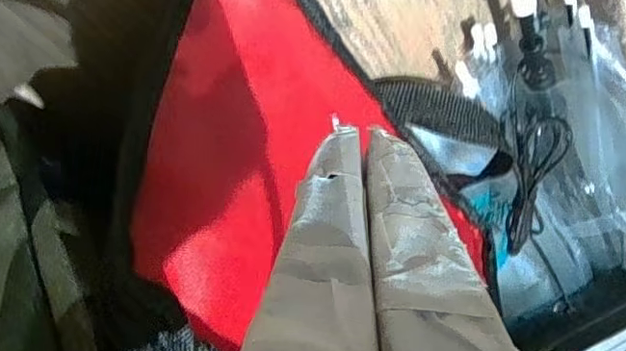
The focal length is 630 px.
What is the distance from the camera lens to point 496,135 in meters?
0.36

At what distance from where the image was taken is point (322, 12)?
28.9 cm

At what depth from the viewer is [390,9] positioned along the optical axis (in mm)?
323

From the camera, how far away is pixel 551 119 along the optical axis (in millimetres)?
391

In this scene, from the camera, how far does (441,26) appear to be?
34.4 centimetres

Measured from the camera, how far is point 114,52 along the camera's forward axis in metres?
0.26

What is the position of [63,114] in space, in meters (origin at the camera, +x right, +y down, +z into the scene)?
(-0.107, -0.026, 0.265)

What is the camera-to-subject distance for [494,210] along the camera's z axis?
40.7 cm

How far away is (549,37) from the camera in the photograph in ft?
1.17

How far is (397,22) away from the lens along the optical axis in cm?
32.9

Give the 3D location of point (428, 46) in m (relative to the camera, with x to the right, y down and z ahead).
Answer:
(0.062, -0.070, 0.345)

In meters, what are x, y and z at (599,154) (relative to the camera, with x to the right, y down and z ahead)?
(0.190, -0.014, 0.420)
